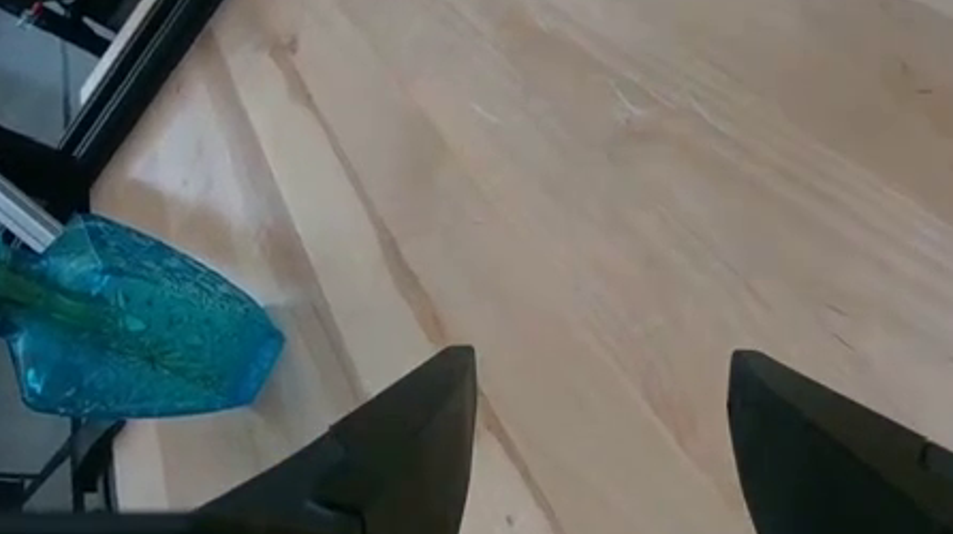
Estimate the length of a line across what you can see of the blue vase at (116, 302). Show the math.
Real span: about 7.9 cm
Edges: (55, 413), (151, 239)
Span in the image = sqrt((151 - 55)^2 + (413 - 239)^2) = 199 px
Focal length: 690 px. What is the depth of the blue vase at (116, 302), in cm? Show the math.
Distance from the camera = focal length * real span / span in the image = 690 * 7.9 / 199 = 27.4 cm
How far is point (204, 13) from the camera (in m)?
0.54
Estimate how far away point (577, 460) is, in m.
0.22
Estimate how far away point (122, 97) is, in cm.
55.4
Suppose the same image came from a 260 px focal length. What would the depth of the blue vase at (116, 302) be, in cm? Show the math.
Distance from the camera = focal length * real span / span in the image = 260 * 7.9 / 199 = 10.3 cm
